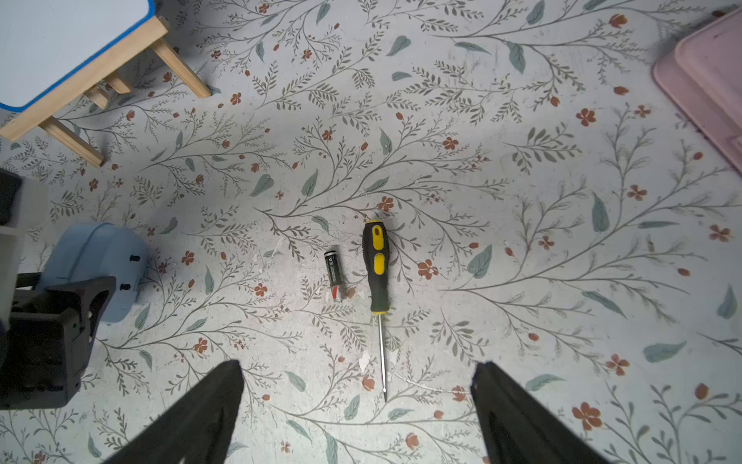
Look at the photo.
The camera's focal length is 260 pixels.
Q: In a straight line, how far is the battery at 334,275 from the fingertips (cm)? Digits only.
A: 16.8
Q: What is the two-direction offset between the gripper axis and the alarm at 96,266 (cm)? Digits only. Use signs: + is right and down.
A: (-25.0, 5.3)
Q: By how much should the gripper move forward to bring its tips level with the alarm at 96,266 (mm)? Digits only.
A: 140
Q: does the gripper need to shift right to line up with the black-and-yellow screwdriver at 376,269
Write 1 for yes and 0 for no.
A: 1
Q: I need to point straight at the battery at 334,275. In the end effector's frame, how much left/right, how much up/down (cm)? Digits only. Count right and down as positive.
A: (-2.8, 6.9)
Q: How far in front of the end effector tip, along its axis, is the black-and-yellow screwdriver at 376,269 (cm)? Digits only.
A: 14.0
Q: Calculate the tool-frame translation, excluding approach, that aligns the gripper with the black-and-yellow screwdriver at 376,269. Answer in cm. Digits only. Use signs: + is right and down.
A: (1.4, 5.5)
